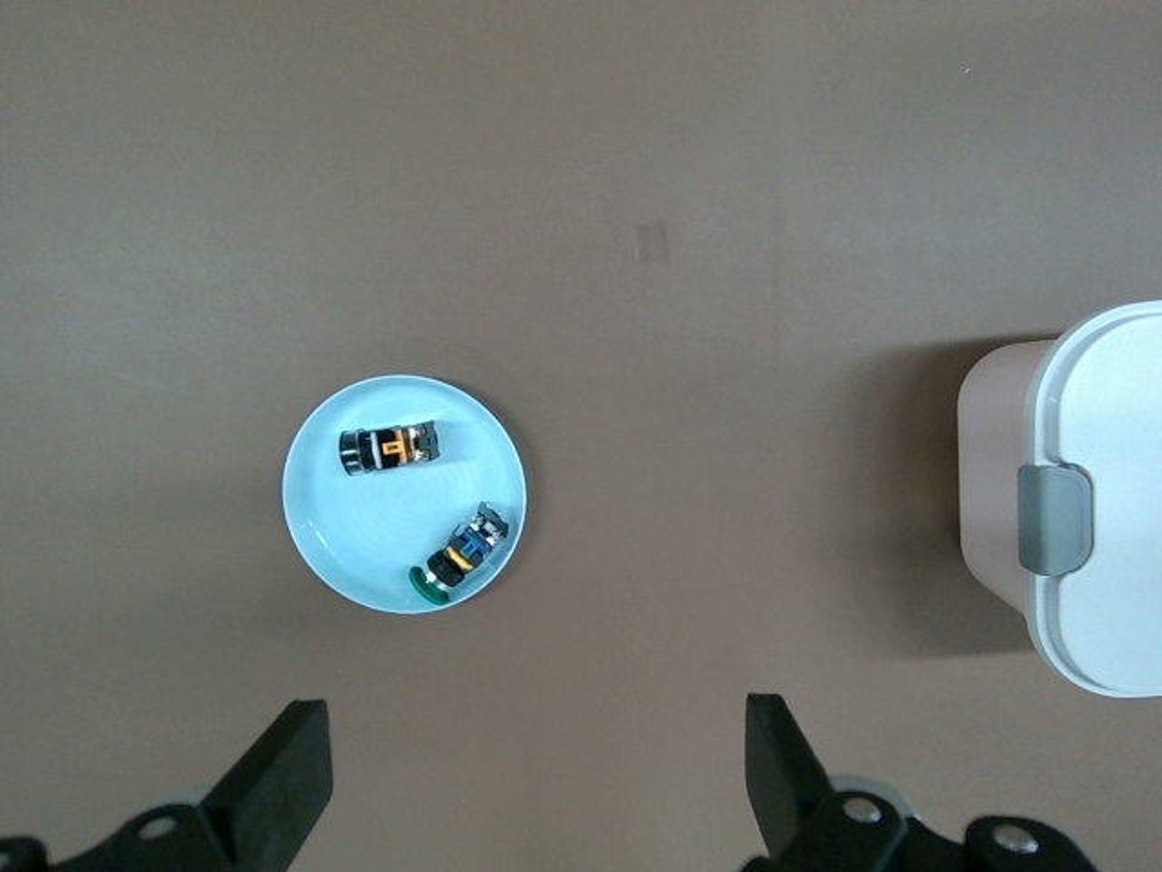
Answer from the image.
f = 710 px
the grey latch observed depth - 401 mm
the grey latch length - 66 mm
